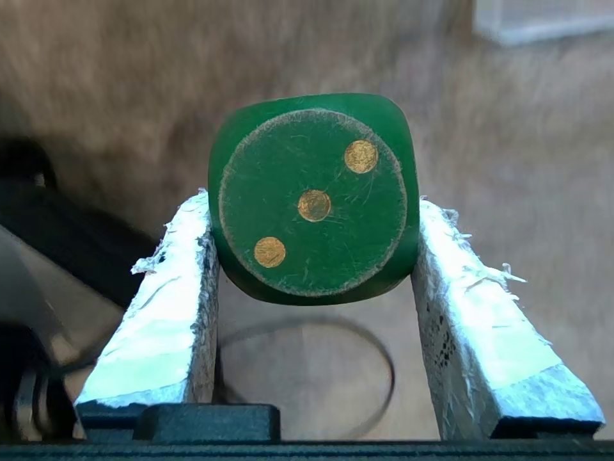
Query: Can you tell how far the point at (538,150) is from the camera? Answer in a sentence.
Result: From the lens, the point at (538,150) is about 0.543 metres away.
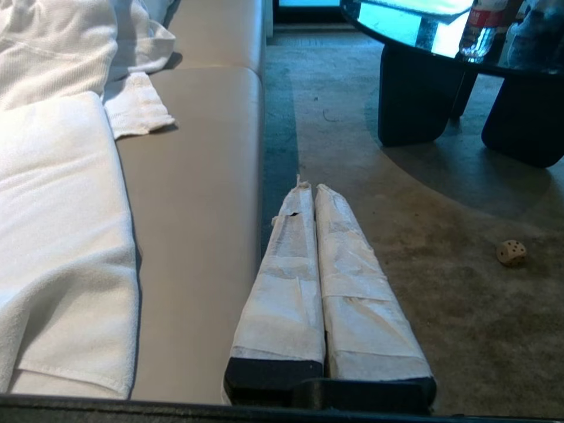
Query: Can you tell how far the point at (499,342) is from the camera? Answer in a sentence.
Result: From the lens, the point at (499,342) is about 0.835 metres away.
